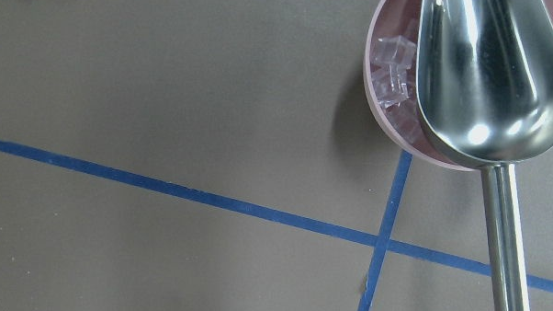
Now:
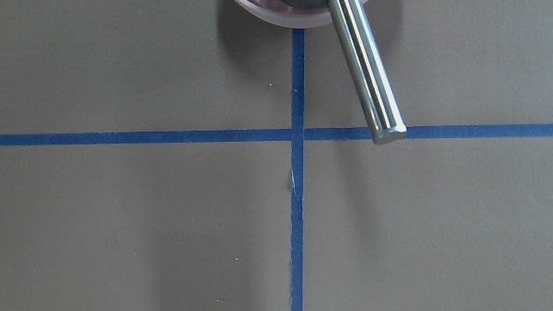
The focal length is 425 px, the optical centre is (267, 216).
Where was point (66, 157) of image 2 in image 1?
[146, 203]
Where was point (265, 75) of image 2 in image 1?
[366, 179]
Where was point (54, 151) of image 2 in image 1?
[135, 193]
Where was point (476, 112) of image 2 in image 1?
[543, 266]
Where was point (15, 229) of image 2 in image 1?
[71, 260]
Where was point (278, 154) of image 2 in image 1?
[359, 256]
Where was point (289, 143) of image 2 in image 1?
[372, 248]
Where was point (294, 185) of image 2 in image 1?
[366, 289]
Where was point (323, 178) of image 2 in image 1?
[395, 290]
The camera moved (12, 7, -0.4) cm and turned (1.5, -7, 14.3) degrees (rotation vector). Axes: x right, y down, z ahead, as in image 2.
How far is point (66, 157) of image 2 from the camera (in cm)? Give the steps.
Same point in image 1: (146, 203)
Lens distortion: small
Without the rotation = (146, 203) rotated by (-1.5, 7, -14.3) degrees = (202, 237)
Disparity in x = 202 - 66 = 136 px
Pixels from centre = 202 - 267 = -65 px
Depth = (focal length × move right - pixels from centre × move ahead) / disparity = (425 × 12 - (-65) × (-0.4)) / 136 = (5100 - 26) / 136 = 5074 / 136 = 37.3 cm
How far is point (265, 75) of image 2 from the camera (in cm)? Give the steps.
Same point in image 1: (366, 179)
Lens distortion: small
Without the rotation = (366, 179) rotated by (-1.5, 7, -14.3) degrees = (410, 158)
Disparity in x = 410 - 265 = 145 px
Pixels from centre = 410 - 267 = 143 px
Depth = (focal length × move right - pixels from centre × move ahead) / disparity = (425 × 12 - 143 × (-0.4)) / 145 = (5100 - (-57.2)) / 145 = 5157.2 / 145 = 35.6 cm
